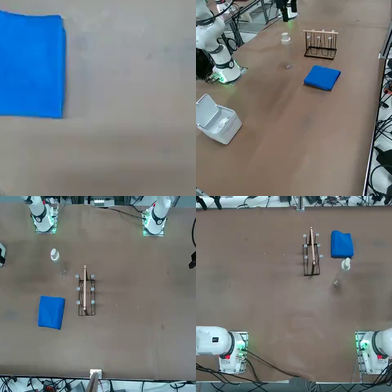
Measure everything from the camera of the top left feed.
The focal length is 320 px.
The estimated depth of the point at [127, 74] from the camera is 595 mm.
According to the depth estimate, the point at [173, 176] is 607 mm from the camera.
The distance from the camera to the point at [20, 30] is 571 mm.
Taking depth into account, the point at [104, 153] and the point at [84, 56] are 188 mm apart.
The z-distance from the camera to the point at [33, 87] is 575 mm.
